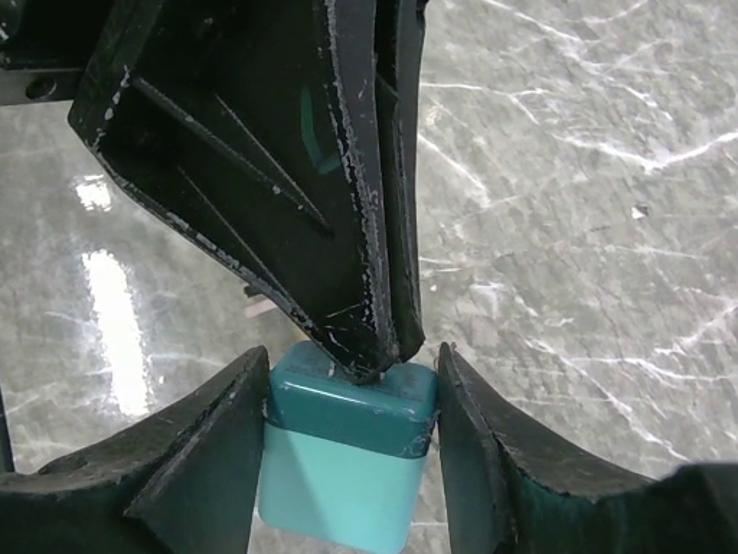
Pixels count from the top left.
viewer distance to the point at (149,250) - 34.0 cm.
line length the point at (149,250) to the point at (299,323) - 23.9 cm.
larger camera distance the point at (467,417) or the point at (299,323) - The point at (299,323).
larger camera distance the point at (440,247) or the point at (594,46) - The point at (594,46).
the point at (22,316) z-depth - 32.0 cm.
